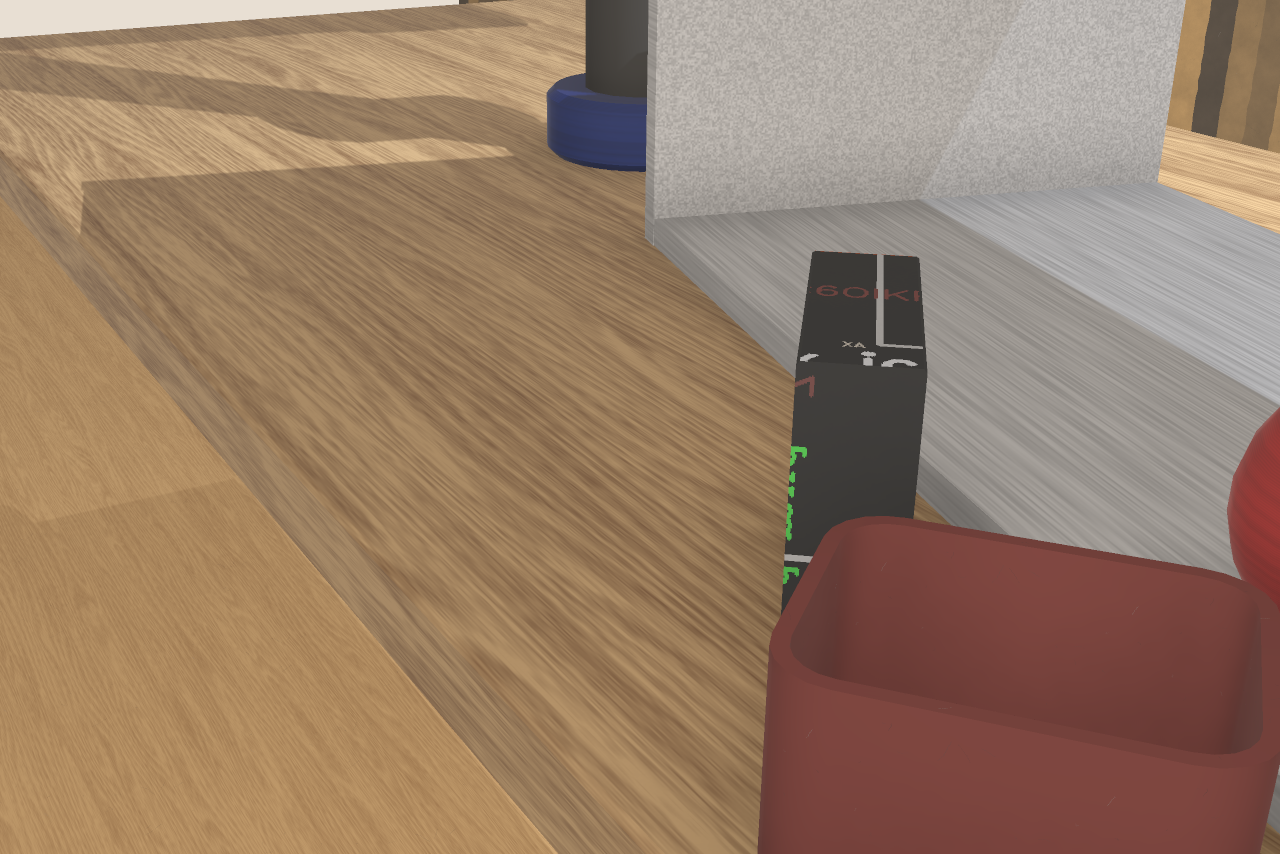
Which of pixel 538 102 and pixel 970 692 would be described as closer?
pixel 970 692

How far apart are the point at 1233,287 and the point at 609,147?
1.066 feet

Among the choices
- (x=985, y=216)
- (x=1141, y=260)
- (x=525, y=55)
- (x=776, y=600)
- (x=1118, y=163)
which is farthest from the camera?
(x=525, y=55)

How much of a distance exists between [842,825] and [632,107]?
21.76 inches

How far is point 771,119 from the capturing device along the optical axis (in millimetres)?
667

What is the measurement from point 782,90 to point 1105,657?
15.56 inches

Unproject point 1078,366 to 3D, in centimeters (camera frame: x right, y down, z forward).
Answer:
(14.8, -2.0, 51.4)

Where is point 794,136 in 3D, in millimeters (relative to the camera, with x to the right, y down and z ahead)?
(68, -128, 673)

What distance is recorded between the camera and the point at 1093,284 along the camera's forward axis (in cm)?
59.4

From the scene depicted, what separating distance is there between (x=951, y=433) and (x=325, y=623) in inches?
71.70

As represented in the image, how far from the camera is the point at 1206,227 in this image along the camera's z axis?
669mm

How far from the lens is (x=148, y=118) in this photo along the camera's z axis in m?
0.887

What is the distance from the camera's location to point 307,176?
773mm

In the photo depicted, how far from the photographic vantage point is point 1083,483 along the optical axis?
1.414 feet

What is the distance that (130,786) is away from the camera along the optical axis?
1830mm

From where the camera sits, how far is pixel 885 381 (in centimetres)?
33.8

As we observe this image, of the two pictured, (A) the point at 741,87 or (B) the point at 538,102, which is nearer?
(A) the point at 741,87
